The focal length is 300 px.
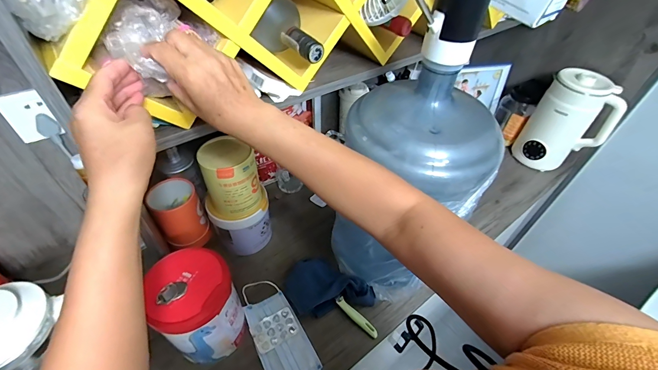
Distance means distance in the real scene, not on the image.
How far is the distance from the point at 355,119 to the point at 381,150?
76 millimetres

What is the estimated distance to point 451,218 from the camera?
0.318m

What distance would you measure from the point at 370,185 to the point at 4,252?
78.2 centimetres

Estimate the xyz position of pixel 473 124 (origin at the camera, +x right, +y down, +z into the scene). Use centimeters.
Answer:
(21.9, -9.2, 46.1)

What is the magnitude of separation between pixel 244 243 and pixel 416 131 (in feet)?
1.466

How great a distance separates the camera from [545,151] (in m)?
0.920

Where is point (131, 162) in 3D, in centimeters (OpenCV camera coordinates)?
(-17.1, -1.9, 26.3)

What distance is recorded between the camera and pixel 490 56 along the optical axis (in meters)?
0.993

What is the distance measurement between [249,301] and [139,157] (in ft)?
1.475

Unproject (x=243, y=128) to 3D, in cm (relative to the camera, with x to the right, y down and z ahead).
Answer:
(-9.5, -6.3, 33.7)

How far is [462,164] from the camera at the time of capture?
1.390 ft

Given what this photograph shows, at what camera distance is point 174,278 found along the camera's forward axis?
0.466 m

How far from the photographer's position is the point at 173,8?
36.3 cm

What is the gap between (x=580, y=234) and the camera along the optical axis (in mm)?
1128

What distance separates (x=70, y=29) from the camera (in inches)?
11.22

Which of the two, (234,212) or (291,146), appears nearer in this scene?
(291,146)

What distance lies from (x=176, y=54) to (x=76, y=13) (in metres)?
0.085

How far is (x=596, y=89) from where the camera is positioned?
78.6cm

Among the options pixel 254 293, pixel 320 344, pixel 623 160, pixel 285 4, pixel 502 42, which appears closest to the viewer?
pixel 285 4

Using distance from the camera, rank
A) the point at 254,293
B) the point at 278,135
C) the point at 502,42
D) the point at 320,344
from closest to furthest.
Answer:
the point at 278,135, the point at 320,344, the point at 254,293, the point at 502,42

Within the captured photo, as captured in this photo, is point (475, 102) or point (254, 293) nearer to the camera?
point (475, 102)

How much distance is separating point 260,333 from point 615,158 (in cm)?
100.3

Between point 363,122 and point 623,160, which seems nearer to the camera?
point 363,122
